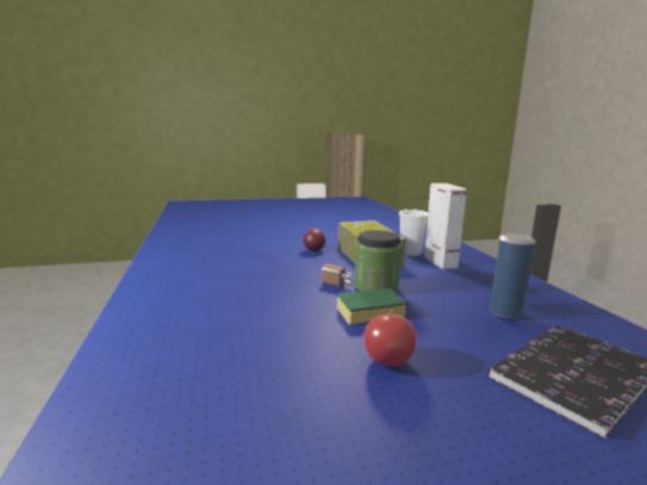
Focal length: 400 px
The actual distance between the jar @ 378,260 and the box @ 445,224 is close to 235mm.
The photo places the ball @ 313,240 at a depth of 954mm.
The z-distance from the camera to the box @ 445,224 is 853mm.
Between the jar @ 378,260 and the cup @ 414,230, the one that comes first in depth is the jar.
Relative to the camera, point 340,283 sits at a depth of 760mm.
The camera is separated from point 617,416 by 400mm.
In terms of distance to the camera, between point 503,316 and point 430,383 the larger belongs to point 503,316.
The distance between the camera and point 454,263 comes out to 876mm.
